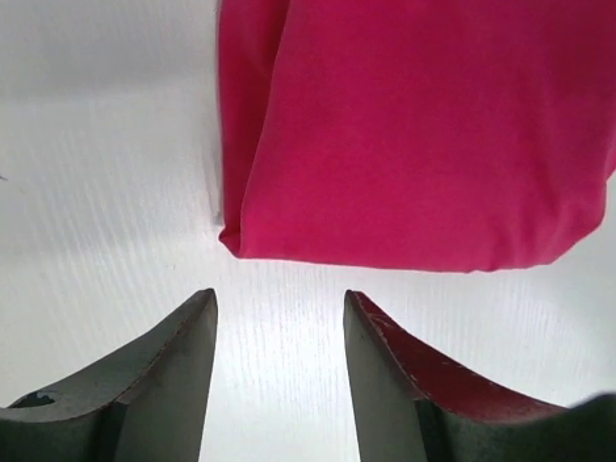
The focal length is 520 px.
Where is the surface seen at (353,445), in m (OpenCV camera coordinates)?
(0.031, 0.144, 0.344)

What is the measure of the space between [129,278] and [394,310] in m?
0.149

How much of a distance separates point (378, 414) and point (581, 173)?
17.8 cm

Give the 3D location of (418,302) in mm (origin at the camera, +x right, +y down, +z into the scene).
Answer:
(64, 42, 303)

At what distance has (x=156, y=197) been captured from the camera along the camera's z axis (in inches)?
9.25

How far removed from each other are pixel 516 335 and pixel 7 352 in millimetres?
299

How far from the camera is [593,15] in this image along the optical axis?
0.644ft

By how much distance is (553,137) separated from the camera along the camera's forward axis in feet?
0.721

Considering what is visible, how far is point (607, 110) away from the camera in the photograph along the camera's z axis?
218 millimetres

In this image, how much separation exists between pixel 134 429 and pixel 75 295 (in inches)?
7.70

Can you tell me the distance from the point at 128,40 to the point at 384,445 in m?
0.182

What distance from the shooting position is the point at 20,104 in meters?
0.203

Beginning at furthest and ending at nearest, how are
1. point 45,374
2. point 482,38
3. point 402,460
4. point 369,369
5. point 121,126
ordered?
point 45,374 → point 121,126 → point 482,38 → point 369,369 → point 402,460

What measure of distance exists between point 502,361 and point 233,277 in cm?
19.6

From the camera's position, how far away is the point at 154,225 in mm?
240

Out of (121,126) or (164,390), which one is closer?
(164,390)

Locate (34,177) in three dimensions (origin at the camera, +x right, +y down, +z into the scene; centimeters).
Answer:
(-11.8, -2.3, 21.7)

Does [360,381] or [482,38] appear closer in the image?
[360,381]

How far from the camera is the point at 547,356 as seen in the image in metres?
0.354

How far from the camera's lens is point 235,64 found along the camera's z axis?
0.211 m

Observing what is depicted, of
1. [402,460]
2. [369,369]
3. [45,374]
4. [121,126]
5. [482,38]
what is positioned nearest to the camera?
[402,460]

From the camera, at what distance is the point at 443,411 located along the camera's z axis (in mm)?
65
